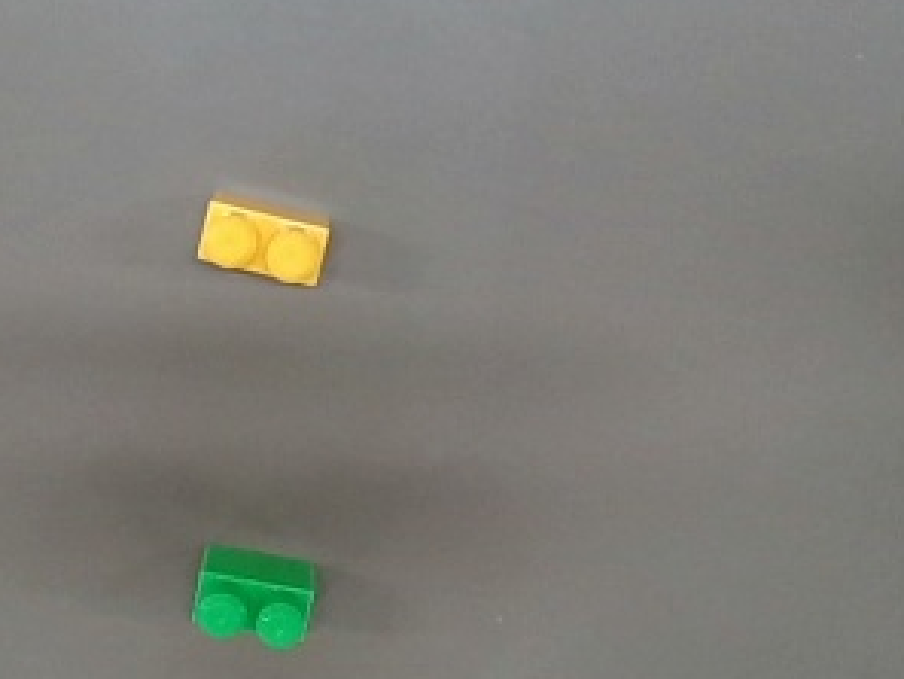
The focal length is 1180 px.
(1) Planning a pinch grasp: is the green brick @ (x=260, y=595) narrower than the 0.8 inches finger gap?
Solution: No.
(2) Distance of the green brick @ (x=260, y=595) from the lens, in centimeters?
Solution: 63.3 centimeters.
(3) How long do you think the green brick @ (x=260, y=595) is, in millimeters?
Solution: 62 millimeters.
